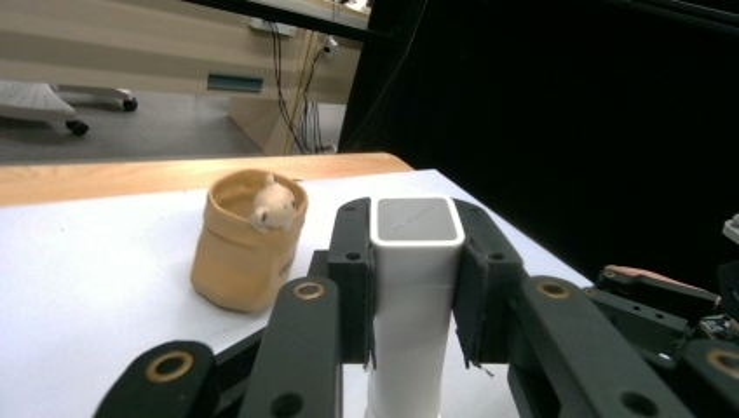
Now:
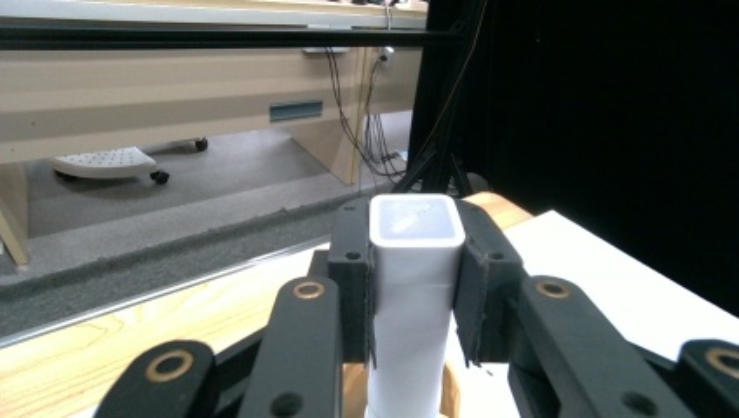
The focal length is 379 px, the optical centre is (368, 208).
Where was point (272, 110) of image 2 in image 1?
[211, 78]
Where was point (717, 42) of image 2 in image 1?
[586, 80]
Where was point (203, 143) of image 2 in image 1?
[132, 104]
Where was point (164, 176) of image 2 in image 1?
[83, 128]
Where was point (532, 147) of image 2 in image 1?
[448, 151]
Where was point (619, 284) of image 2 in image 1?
hidden
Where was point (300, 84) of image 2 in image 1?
[243, 58]
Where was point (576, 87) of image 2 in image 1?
[487, 103]
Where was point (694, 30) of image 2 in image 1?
[573, 68]
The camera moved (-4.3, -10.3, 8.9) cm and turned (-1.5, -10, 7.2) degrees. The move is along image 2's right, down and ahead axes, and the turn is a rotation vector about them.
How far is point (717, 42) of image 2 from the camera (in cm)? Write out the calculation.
Match in image 1: (586, 80)
Lens distortion: small
Corrected for the turn = (586, 80) rotated by (1.5, 10, -7.2) degrees = (666, 17)
Disparity in x = 666 - 717 = -51 px
Pixels from centre = 666 - 368 = 298 px
Depth = (focal length × move right - pixels from centre × move ahead) / disparity = (379 × (-4.3) - 298 × 8.9) / (-51) = (-1629.7 - 2652.2) / (-51) = -4281.9 / (-51) = 84.0 cm
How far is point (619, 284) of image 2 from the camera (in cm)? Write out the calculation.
Match in image 1: hidden, so can't triangulate
Estimated depth ≈ 40.1 cm
